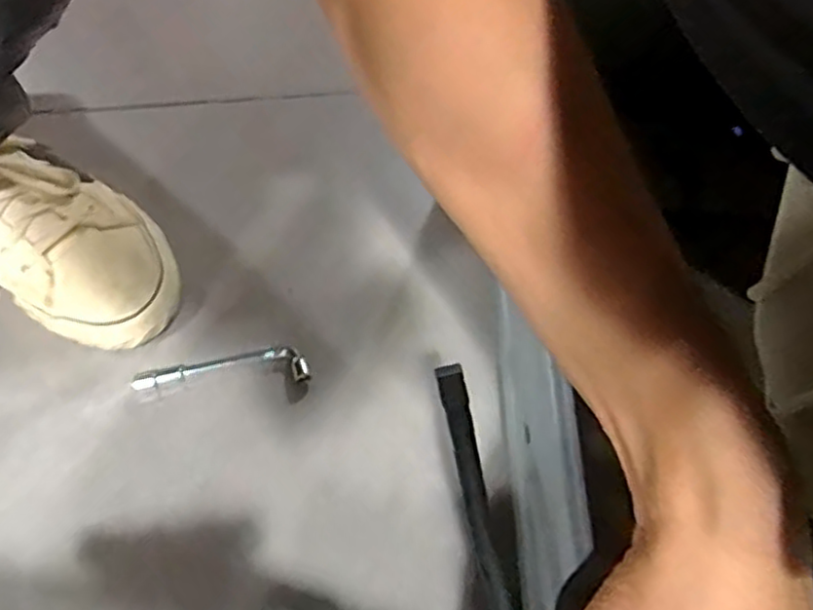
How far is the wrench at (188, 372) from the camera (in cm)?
44.2
